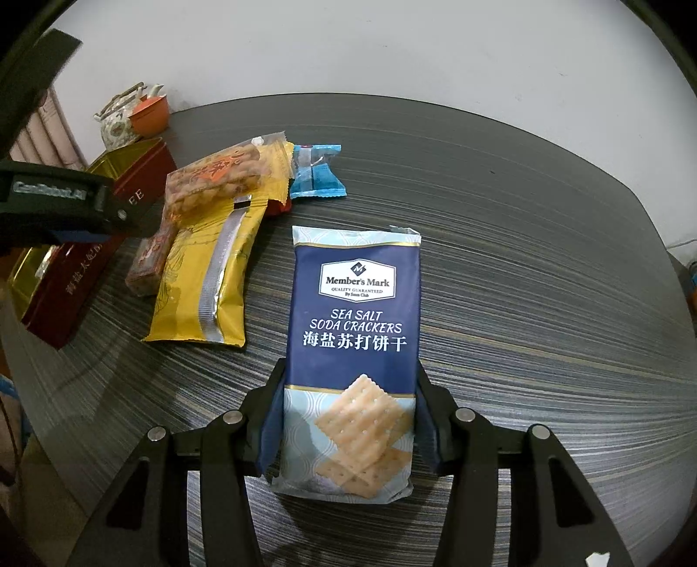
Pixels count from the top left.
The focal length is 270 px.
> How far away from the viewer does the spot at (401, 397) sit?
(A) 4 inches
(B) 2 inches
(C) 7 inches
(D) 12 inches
A
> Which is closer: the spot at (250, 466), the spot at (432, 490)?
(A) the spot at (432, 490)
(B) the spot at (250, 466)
B
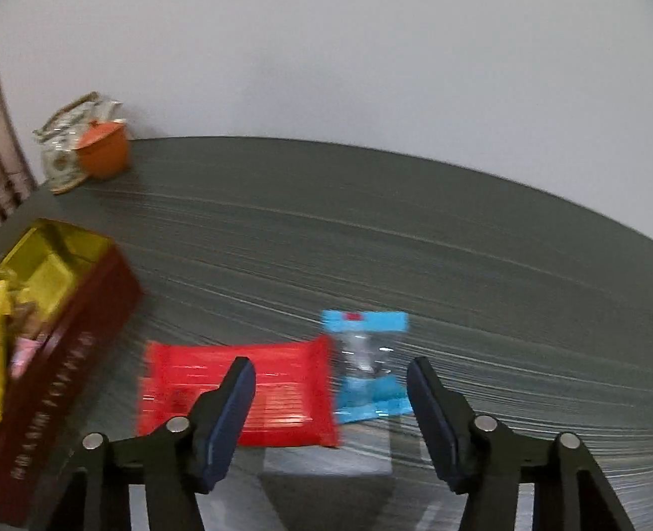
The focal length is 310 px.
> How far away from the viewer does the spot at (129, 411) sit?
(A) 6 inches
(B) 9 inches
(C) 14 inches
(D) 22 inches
A
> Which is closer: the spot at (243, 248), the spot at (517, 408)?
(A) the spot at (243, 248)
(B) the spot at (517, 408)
B
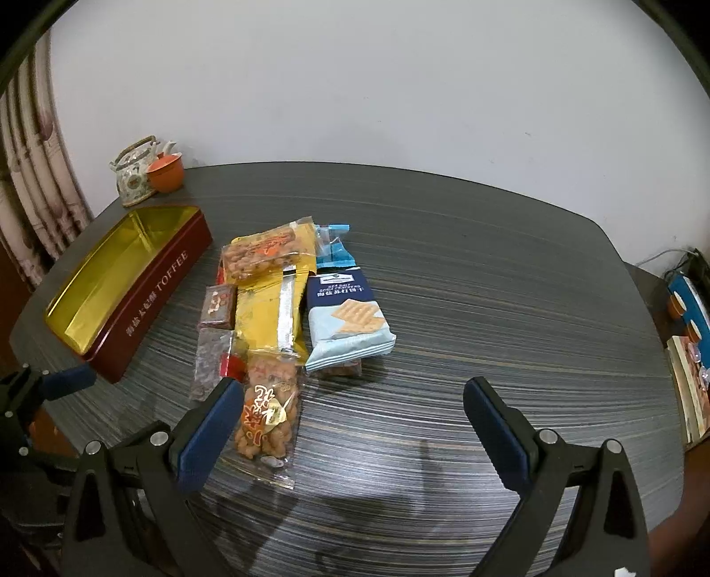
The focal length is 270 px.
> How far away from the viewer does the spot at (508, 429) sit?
3 inches.
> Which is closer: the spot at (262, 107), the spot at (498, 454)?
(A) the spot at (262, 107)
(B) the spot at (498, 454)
B
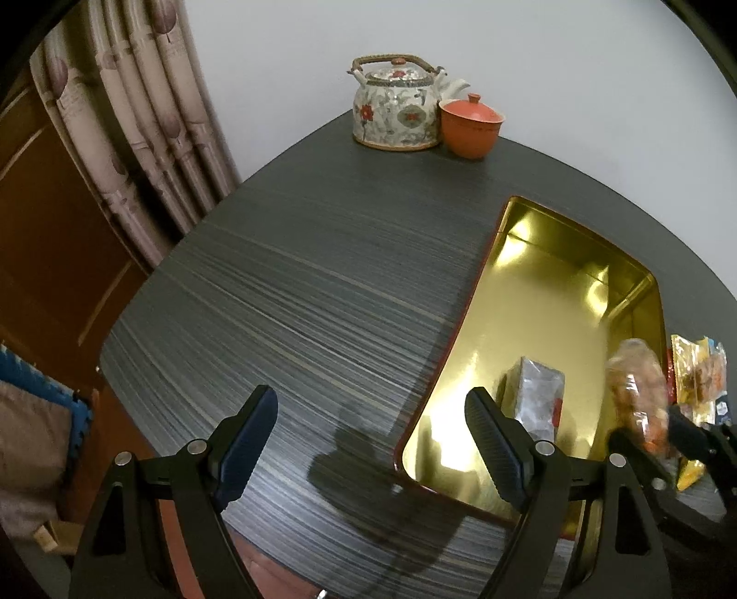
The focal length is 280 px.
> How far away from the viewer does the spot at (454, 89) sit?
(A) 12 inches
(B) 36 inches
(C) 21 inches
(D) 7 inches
A
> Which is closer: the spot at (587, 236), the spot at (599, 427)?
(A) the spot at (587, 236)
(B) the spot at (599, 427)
B
